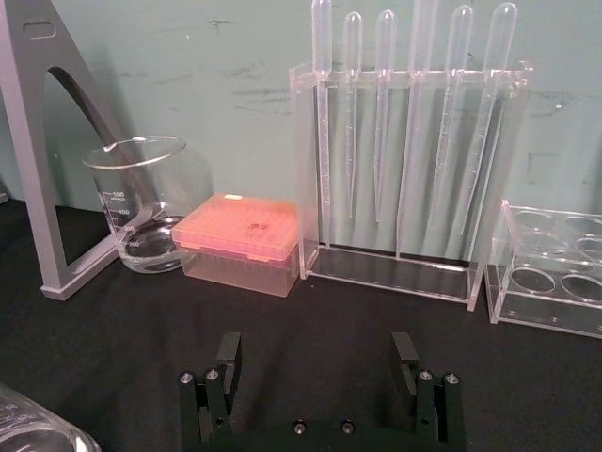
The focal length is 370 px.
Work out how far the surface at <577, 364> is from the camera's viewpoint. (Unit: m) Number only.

0.257

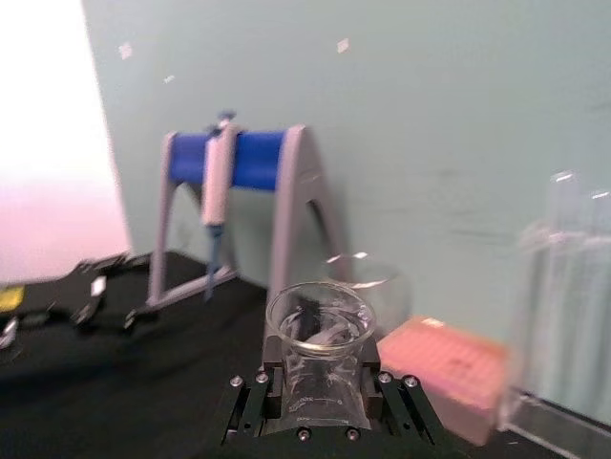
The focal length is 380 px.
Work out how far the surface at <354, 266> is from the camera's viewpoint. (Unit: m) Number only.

0.455

